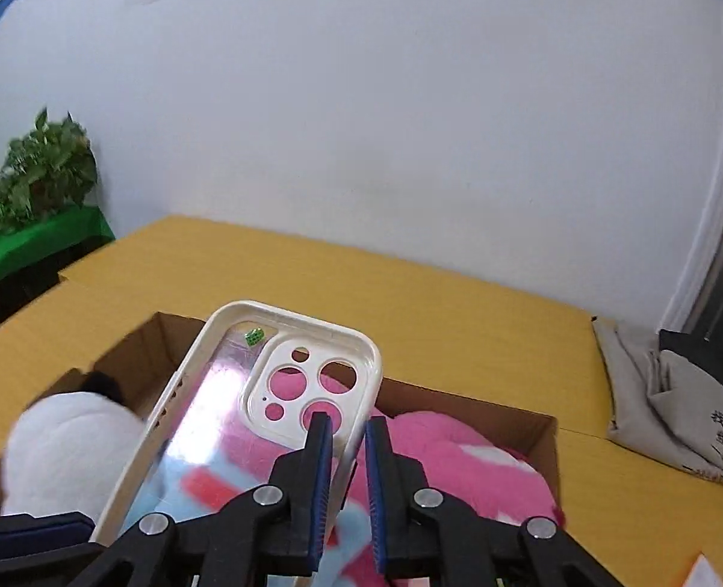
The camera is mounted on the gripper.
the surface at 111,186 distance from lens (millimeters)	968
the surface at 40,433 distance from lens (millimeters)	174
the surface at 477,453 distance from lens (millimeters)	245
the surface at 534,370 distance from lens (millimeters)	532
the surface at 594,471 distance from lens (millimeters)	362
